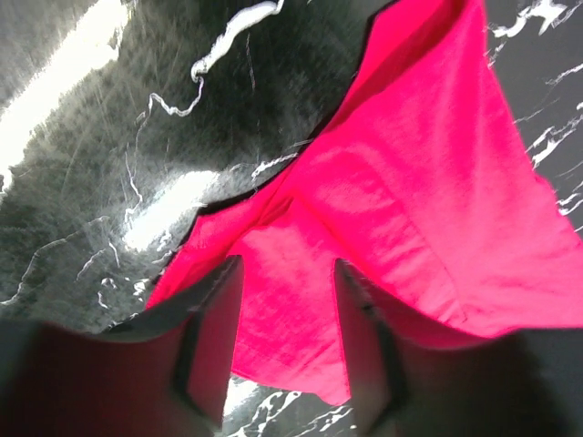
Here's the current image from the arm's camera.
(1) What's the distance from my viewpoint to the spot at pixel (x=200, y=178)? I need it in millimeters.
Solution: 189
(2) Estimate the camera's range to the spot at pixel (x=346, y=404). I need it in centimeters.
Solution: 33.0
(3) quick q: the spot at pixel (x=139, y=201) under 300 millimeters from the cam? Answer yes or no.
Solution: yes
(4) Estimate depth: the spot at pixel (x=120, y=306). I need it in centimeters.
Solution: 21.7
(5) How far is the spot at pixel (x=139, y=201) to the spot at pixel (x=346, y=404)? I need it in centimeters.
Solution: 26.6
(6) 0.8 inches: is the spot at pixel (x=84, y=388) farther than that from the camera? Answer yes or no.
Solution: yes
